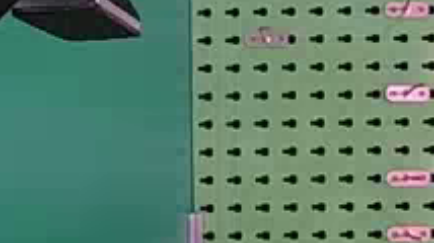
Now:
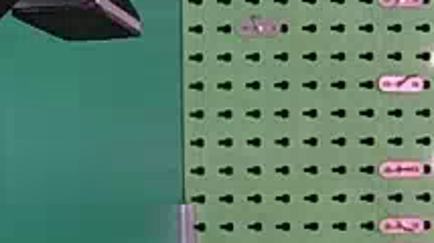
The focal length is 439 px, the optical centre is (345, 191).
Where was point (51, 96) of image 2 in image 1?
[66, 109]
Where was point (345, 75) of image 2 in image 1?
[352, 85]
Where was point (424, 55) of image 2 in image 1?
[430, 65]
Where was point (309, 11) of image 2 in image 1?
[316, 22]
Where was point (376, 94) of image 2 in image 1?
[383, 103]
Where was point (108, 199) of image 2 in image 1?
[120, 209]
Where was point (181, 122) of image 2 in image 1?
[190, 132]
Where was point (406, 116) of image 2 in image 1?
[413, 125]
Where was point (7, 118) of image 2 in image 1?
[24, 132]
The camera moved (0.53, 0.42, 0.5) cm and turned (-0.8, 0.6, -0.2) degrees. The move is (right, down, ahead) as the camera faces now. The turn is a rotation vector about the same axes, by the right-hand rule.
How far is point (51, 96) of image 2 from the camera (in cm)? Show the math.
Same point in image 1: (66, 109)
Lens distortion: small
With the camera's turn undone = (66, 109) rotated by (0.8, -0.6, 0.2) degrees = (59, 101)
Disparity in x = 59 - 51 = 8 px, too small to triangulate
Depth by eye: about 42.3 cm
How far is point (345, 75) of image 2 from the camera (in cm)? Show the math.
Same point in image 1: (352, 85)
Lens distortion: small
With the camera's turn undone = (352, 85) rotated by (0.8, -0.6, 0.2) degrees = (348, 79)
Disparity in y = 79 - 75 = 4 px, too small to triangulate
Depth by eye: about 76.2 cm
